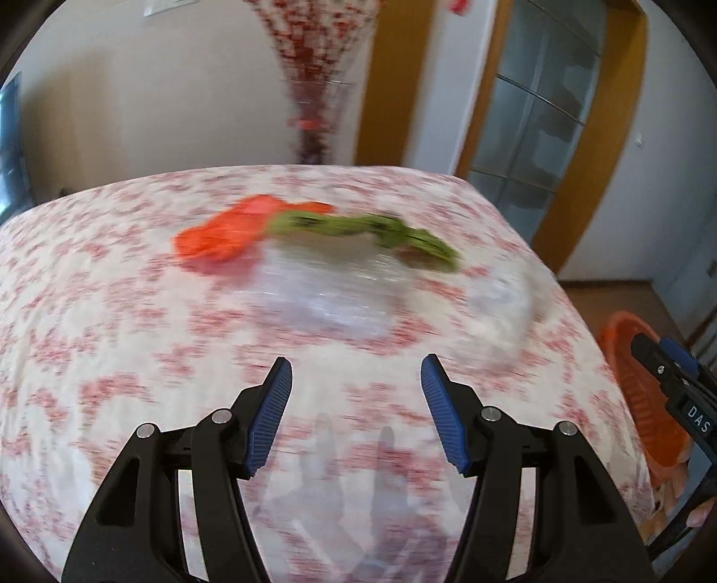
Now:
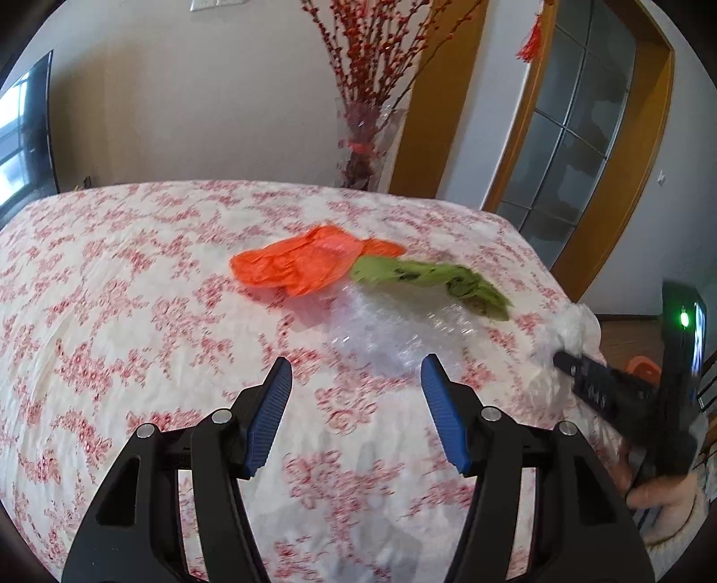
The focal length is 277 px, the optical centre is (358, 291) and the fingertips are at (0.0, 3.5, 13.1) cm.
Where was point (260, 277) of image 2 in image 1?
[195, 249]
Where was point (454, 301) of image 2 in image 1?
[382, 251]
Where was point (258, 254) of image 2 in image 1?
[195, 230]
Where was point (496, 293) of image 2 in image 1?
[438, 244]
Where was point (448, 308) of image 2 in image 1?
[375, 258]
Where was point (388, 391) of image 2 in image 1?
[313, 346]
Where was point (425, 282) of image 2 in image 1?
[336, 229]
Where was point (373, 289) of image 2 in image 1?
[285, 242]
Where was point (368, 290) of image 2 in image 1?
[280, 244]
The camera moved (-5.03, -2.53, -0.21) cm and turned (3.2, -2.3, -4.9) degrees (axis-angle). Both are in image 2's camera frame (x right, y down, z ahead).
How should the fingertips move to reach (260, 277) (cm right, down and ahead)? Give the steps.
Match in image 1: (195, 249)
Lens distortion: too large to triangulate
Estimated depth ≈ 21.8 cm
Right of the camera ≈ -8.1 cm
Down from the camera ≈ -1.1 cm
Offset = (right, down, depth) − fingertips = (-8.1, -1.1, 21.8) − (0.0, 3.5, 13.1) = (-8.1, -4.6, 8.7) cm
Would closing now pinch that exact spot? no
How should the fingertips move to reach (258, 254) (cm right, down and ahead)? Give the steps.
Match in image 1: (195, 230)
Lens distortion: too large to triangulate
Estimated depth ≈ 23.8 cm
Right of the camera ≈ -9.0 cm
Down from the camera ≈ -3.3 cm
Offset = (right, down, depth) − fingertips = (-9.0, -3.3, 23.8) − (0.0, 3.5, 13.1) = (-9.0, -6.8, 10.7) cm
Would closing now pinch that exact spot? no
